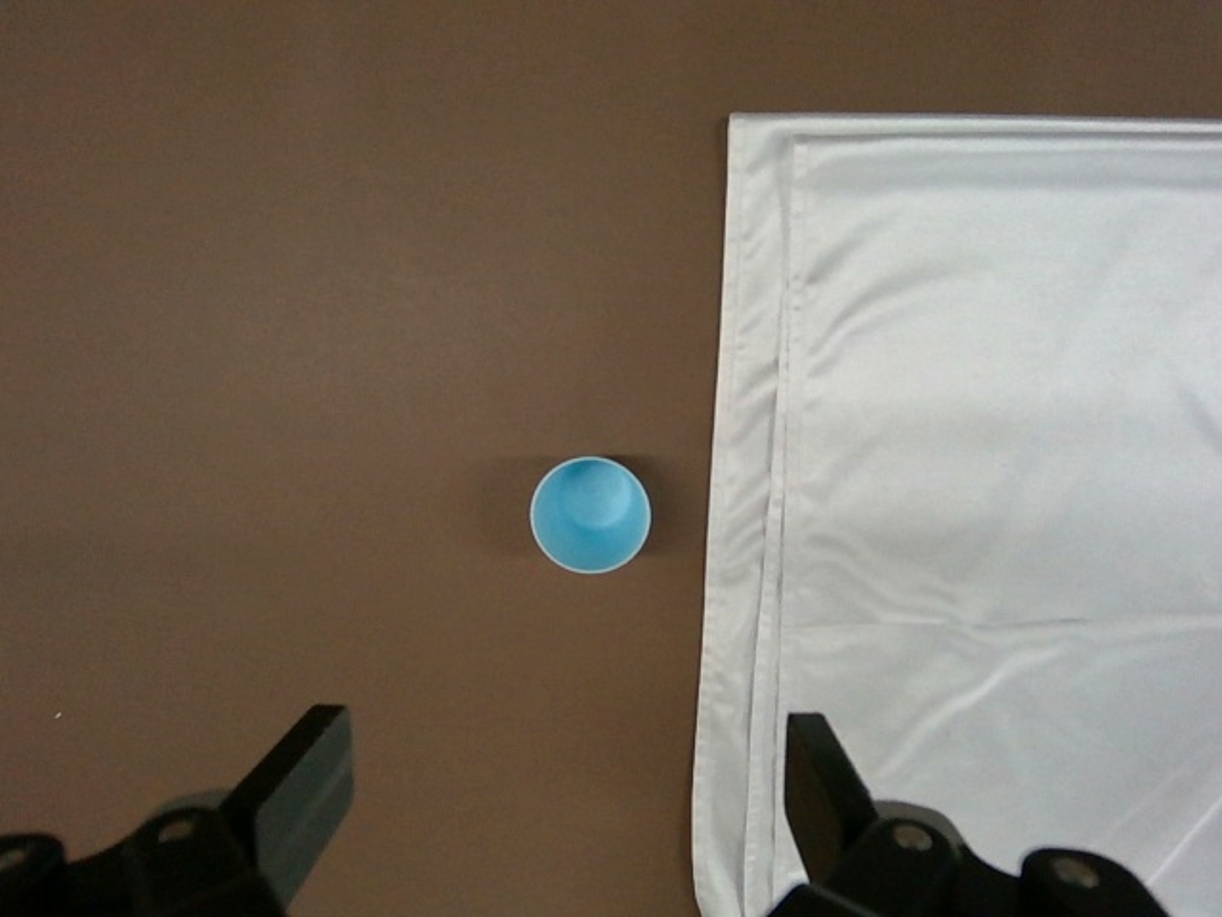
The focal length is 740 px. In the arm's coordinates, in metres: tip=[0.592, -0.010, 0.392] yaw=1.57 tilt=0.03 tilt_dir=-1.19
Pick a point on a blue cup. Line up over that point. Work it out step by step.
Blue cup: at (590, 514)
Spot straight below the gripper: (618, 499)
Error right in the picture: about -0.021 m
Error up in the picture: about -0.012 m
Picture right, in the arm's axes = (cos(yaw), sin(yaw)) = (cos(1.57), sin(1.57)) = (0.001, 1.000)
Picture up, in the arm's axes = (-sin(yaw), cos(yaw)) = (-1.000, 0.001)
Move = error right * picture right + error up * picture up = -0.021 * (0.001, 1.000) + (-0.012) * (-1.000, 0.001) = (0.012, -0.021) m
Target = tip + move = (0.592, -0.010) + (0.012, -0.021) = (0.604, -0.031) m
Distance to move = sqrt(0.012^2 + (-0.021)^2) = 0.024 m
Lined up already (within 0.02 m)? 0.024 >= 0.02, so no
